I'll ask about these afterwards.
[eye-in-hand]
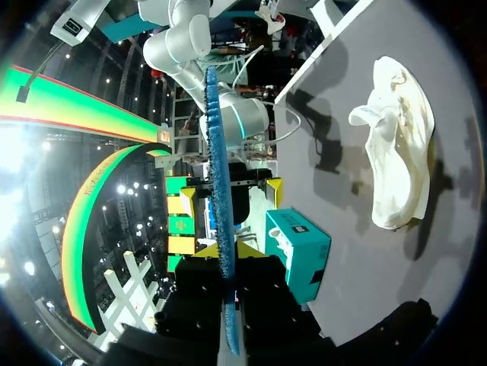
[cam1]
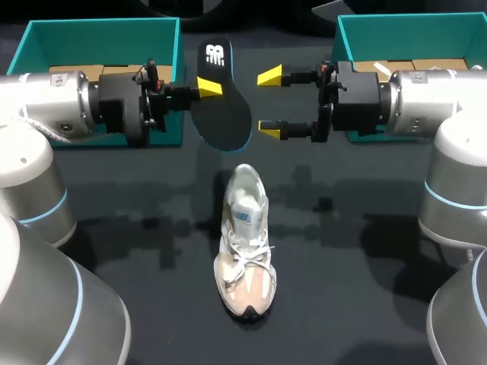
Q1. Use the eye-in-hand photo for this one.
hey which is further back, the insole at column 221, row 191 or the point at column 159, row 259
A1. the point at column 159, row 259

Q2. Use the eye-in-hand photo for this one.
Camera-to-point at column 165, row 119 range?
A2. roughly 622 cm

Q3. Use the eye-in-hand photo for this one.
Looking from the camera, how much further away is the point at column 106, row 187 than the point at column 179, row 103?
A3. roughly 138 cm

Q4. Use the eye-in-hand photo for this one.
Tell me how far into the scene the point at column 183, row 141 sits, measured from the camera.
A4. roughly 235 cm

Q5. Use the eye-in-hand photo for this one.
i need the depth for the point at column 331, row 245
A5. roughly 43 cm

